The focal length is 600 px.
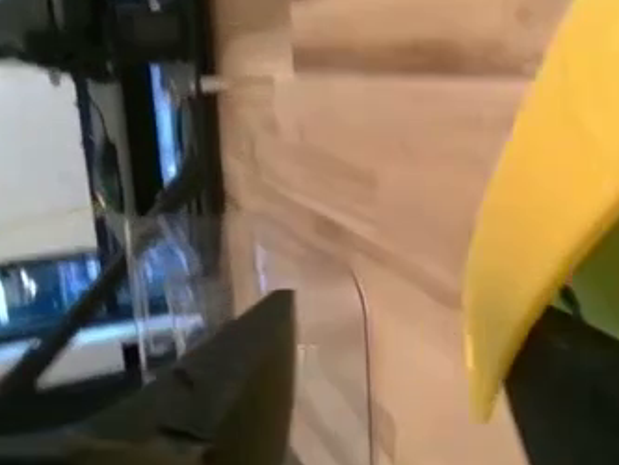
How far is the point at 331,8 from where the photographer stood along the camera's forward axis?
1.094 feet

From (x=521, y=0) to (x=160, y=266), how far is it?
0.418 metres

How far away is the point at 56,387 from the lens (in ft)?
2.043

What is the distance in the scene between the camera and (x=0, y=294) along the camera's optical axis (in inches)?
125.07

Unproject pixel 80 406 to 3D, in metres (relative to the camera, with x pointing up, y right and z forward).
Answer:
(-0.176, -0.231, 0.632)

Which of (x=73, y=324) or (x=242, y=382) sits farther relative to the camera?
(x=73, y=324)

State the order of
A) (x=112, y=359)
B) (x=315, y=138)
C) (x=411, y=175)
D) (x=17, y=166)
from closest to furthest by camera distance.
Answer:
(x=411, y=175) → (x=315, y=138) → (x=17, y=166) → (x=112, y=359)

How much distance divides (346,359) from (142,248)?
0.232 m

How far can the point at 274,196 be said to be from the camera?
0.480 metres

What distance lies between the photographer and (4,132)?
293.5 centimetres

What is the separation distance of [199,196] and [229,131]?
0.095 meters

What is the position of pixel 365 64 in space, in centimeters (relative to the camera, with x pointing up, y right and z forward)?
(8.6, 2.9, 30.5)

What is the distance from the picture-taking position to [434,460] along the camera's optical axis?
0.980 feet

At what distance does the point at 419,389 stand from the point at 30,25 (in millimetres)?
449

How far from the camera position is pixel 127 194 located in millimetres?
965

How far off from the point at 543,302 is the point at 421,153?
0.195m

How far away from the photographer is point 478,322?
3.91 inches

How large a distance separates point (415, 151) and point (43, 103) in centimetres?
305.4

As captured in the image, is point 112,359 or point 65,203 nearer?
point 65,203

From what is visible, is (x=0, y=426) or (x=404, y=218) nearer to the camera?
(x=404, y=218)

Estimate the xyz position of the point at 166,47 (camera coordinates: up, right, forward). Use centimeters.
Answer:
(17.9, -13.7, 58.6)

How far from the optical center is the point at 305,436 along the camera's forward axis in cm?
48.8

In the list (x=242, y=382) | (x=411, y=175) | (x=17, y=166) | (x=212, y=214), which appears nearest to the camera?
(x=242, y=382)
